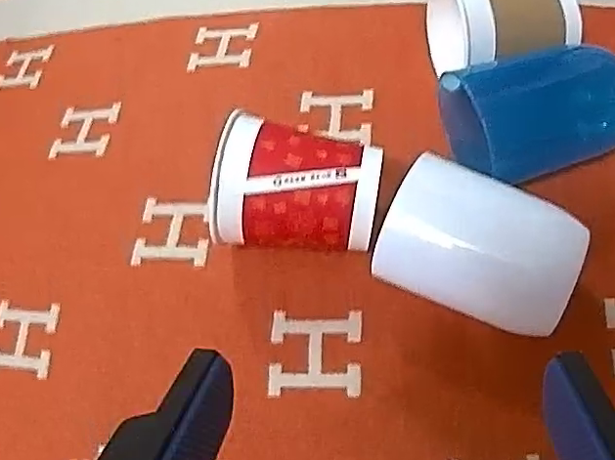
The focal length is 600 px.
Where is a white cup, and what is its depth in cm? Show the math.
Location: (467, 241)
Edges: (388, 209), (575, 286)
Size in the image = √((575 - 388)² + (286 - 209)²) = 202 px
Actual size ≈ 9.3 cm
Depth = focal length · actual size / size in the image = 600 · 9.3 / 202 = 27.6 cm
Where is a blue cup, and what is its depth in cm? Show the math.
Location: (522, 118)
Edges: (526, 54), (555, 171)
Size in the image = √((555 - 526)² + (171 - 54)²) = 121 px
Actual size ≈ 6.7 cm
Depth = focal length · actual size / size in the image = 600 · 6.7 / 121 = 33.2 cm
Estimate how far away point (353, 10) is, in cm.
43.0
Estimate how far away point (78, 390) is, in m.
0.28
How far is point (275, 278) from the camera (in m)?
0.32
